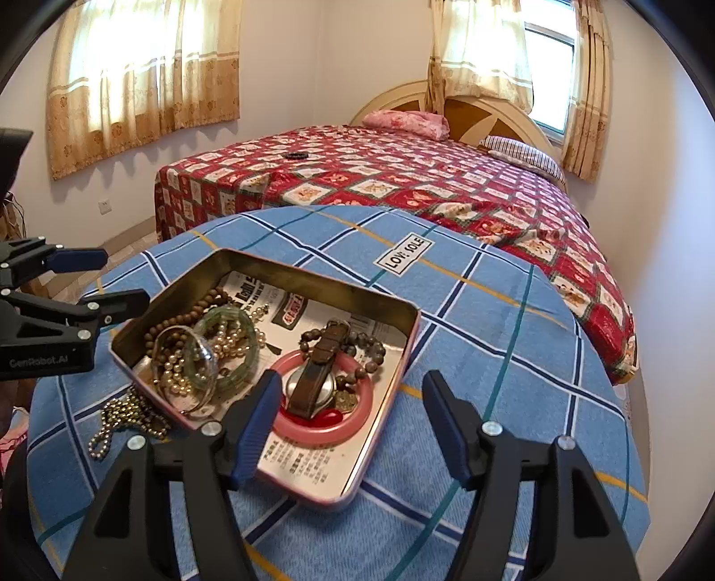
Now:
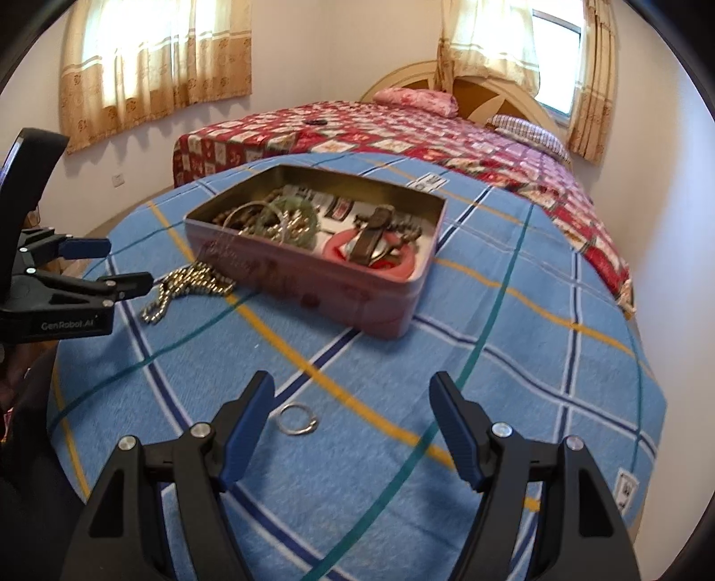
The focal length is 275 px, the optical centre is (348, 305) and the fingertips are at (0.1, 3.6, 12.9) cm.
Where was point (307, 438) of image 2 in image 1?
out of view
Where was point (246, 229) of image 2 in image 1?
[174, 357]
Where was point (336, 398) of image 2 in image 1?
[268, 572]
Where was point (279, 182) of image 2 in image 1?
[225, 269]
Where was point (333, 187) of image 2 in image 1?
[283, 280]
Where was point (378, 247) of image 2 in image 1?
[325, 388]
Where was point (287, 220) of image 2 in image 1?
[222, 340]
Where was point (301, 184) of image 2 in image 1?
[249, 272]
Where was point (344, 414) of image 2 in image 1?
out of view
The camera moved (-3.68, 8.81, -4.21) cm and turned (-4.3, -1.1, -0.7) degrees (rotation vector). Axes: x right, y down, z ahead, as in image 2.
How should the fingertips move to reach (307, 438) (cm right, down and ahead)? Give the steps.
In image 1: out of view, so can't triangulate
Estimated depth ≈ 12.4 cm
Right of the camera ≈ -2.0 cm
Down from the camera ≈ 6.6 cm
From the fingertips = (right, down, depth) - fingertips = (-2.0, 6.6, 12.4) - (0.1, 3.6, 12.9) = (-2.1, 3.0, -0.5) cm
Between the fingers? no
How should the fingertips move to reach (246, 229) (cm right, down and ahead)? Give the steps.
In image 1: (174, 357)
Lens distortion: too large to triangulate
Estimated depth ≈ 22.7 cm
Right of the camera ≈ -9.2 cm
Down from the camera ≈ -6.8 cm
From the fingertips = (right, down, depth) - fingertips = (-9.2, -6.8, 22.7) - (0.1, 3.6, 12.9) = (-9.3, -10.4, 9.8) cm
Between the fingers? no
